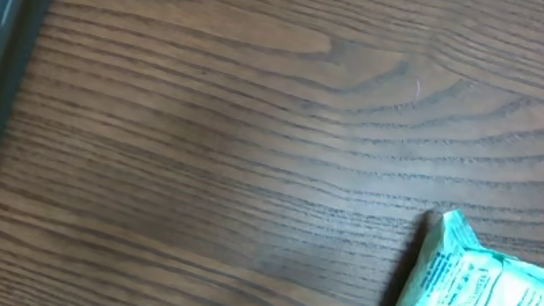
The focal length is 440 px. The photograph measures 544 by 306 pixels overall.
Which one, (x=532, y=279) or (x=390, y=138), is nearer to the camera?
(x=532, y=279)

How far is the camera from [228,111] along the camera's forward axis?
0.219 meters

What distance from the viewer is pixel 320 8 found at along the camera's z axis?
22.8 cm

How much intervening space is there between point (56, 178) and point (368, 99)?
0.159 meters

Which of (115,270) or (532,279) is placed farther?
(115,270)

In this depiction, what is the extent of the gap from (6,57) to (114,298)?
0.396 feet

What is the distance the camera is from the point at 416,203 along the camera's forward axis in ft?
0.705

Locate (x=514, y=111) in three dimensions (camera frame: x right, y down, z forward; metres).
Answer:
(0.119, -0.020, 0.223)

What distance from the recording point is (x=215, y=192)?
0.213 m

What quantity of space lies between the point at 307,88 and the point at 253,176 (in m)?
0.051

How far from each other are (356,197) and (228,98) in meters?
0.080

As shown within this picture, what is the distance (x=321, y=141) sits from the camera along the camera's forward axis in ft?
0.716

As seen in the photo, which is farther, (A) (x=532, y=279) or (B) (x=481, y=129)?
(B) (x=481, y=129)

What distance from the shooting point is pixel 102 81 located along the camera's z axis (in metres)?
0.220

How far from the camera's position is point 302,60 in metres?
0.224

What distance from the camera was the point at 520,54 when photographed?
0.227m

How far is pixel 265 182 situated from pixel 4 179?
130mm

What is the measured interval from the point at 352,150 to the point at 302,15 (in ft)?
0.238

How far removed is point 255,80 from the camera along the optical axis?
222mm

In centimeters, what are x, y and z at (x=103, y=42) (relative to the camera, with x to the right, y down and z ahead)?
(-8.5, -5.5, 22.3)

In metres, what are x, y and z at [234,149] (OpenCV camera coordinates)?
(-0.019, -0.001, 0.217)
